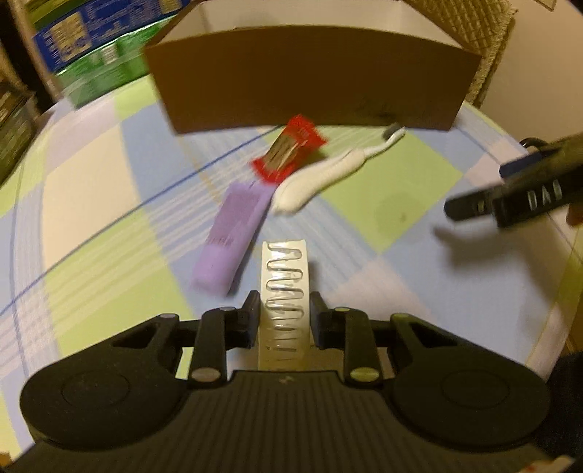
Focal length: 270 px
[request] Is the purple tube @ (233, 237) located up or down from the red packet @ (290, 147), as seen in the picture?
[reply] down
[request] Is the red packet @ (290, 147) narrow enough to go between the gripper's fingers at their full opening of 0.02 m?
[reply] no
